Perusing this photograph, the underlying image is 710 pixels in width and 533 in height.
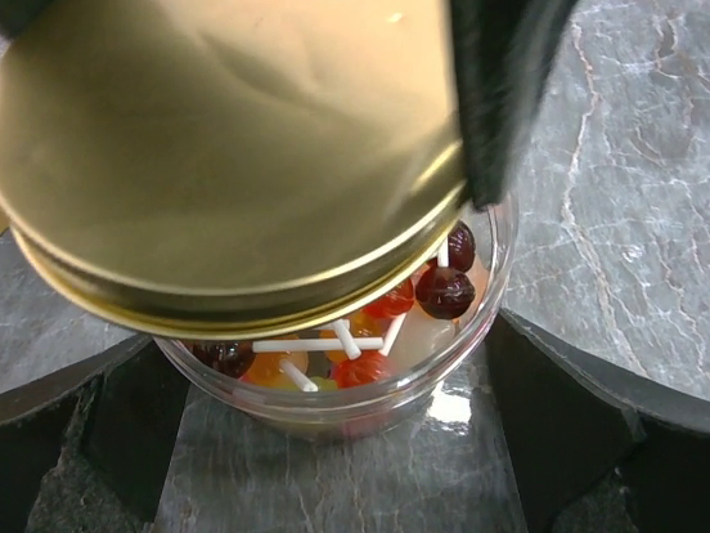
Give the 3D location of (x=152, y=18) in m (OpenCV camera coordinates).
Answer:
(-0.035, -0.043, 0.086)

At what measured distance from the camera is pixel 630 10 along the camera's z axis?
0.708ft

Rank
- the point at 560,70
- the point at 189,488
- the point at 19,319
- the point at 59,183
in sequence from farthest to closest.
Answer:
1. the point at 560,70
2. the point at 19,319
3. the point at 189,488
4. the point at 59,183

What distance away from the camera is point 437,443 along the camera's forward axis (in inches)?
5.52

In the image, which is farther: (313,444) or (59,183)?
(313,444)

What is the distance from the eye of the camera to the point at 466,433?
0.14m

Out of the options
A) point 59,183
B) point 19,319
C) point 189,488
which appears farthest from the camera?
point 19,319

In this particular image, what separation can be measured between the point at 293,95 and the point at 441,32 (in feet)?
0.09

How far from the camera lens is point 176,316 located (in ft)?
0.23

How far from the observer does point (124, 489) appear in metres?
0.10

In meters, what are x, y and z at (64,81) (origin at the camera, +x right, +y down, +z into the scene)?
(-0.047, -0.030, 0.079)

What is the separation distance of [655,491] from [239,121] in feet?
0.26

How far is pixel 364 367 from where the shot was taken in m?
0.12

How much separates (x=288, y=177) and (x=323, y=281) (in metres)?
0.02

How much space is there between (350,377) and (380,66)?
66 millimetres

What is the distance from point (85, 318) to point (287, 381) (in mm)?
84

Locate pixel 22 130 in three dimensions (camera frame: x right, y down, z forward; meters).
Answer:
(-0.050, -0.021, 0.075)

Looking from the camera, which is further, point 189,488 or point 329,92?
point 189,488

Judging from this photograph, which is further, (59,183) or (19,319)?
(19,319)

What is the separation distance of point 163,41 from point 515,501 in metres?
0.13

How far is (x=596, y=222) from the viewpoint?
170mm

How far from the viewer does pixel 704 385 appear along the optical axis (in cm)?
14.6

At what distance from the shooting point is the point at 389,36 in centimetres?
8.4
